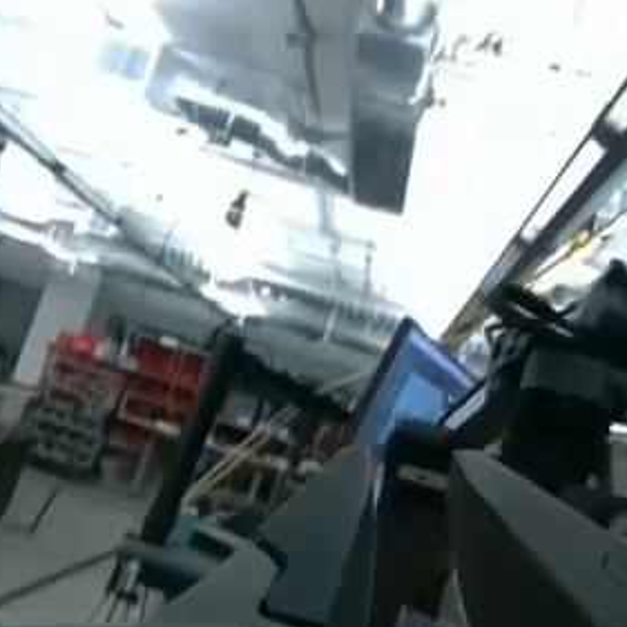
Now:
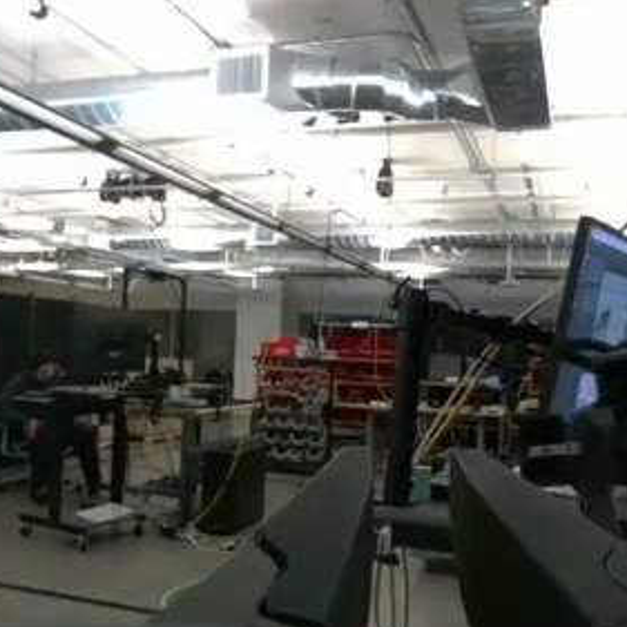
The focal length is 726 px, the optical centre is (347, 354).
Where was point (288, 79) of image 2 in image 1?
[172, 82]
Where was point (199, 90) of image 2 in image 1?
[77, 58]
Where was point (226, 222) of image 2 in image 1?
[61, 197]
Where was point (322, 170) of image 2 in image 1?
[177, 181]
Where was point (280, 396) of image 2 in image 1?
[64, 391]
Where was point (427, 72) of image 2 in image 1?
[306, 126]
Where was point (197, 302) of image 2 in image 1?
[3, 269]
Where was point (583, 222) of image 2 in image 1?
[405, 322]
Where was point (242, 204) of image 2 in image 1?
[84, 186]
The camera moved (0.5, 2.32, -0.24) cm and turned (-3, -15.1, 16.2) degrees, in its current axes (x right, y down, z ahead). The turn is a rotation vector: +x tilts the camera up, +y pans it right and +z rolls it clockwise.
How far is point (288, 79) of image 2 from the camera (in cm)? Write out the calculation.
Same point in image 1: (172, 82)
Lens distortion: small
With the camera's turn undone = (172, 82) rotated by (3, 15.1, -16.2) degrees = (291, 83)
Disparity in y = 83 - 79 = 4 px, too small to triangulate
Estimated depth: about 396.3 cm
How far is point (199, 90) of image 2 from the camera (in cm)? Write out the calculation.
Same point in image 1: (77, 58)
Lens distortion: small
With the camera's turn undone = (77, 58) rotated by (3, 15.1, -16.2) degrees = (203, 94)
Disparity in x = 203 - 199 = 4 px, too small to triangulate
Estimated depth: about 410.9 cm
